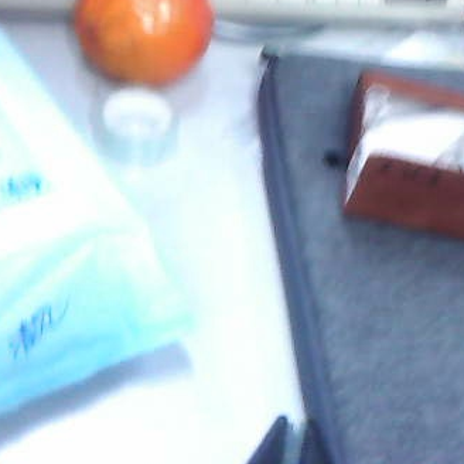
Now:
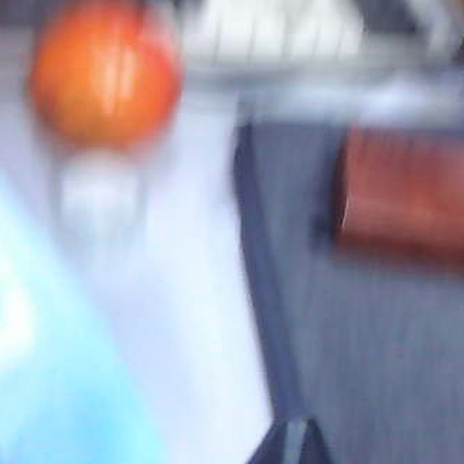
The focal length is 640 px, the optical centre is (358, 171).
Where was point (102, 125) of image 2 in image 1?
[139, 62]
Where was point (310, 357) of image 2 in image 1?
[323, 265]
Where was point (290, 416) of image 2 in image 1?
[304, 314]
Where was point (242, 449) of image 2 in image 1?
[261, 343]
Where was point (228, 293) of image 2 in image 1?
[251, 216]
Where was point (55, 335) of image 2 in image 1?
[96, 226]
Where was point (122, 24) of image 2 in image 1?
out of view
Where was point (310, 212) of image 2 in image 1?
[326, 146]
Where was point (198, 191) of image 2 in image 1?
[225, 131]
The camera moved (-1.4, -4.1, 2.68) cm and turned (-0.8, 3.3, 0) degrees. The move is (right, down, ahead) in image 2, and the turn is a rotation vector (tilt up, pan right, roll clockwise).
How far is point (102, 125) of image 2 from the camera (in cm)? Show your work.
Same point in image 1: (139, 62)
Lens distortion: small
Without the rotation = (139, 62) rotated by (0.8, -3.3, 0) degrees = (96, 50)
Shift in y = 50 - 125 = -75 px
Pixels from centre = 50 - 171 = -121 px
Depth = (focal length × move down - pixels from centre × move ahead) / shift = (640 × (-4.1) - (-121) × 2.68) / (-75) = (-2624 - (-324.28)) / (-75) = -2299.72 / (-75) = 30.7 cm
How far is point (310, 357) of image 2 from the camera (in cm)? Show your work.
Same point in image 1: (323, 265)
Lens distortion: small
Without the rotation = (323, 265) rotated by (0.8, -3.3, 0) degrees = (286, 256)
Shift in y = 256 - 357 = -101 px
Pixels from centre = 256 - 171 = 85 px
Depth = (focal length × move down - pixels from centre × move ahead) / shift = (640 × (-4.1) - 85 × 2.68) / (-101) = (-2624 - 227.8) / (-101) = -2851.8 / (-101) = 28.2 cm
